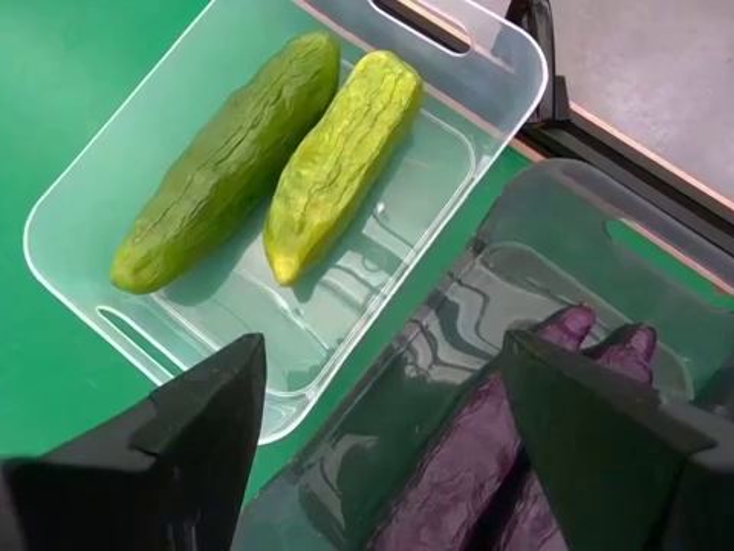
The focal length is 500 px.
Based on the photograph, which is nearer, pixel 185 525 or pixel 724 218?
pixel 185 525

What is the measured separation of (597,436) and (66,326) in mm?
277

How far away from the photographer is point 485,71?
231 millimetres

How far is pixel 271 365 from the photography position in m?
0.260

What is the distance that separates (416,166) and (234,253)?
0.365ft

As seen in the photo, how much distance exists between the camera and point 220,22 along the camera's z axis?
0.711 ft

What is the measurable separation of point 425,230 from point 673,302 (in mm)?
116

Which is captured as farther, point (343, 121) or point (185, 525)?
point (343, 121)

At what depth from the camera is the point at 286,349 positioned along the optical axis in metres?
0.261

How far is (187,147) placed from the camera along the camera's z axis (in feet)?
0.789

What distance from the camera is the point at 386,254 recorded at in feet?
0.884

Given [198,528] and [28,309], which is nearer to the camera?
[198,528]

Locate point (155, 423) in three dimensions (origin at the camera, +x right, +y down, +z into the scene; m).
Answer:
(-0.029, 0.020, 0.066)

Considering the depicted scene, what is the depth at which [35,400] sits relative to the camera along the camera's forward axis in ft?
0.839

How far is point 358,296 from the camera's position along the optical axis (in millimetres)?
266

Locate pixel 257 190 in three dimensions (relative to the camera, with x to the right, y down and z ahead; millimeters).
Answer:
(-56, -43, 249)

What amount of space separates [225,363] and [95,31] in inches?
12.31
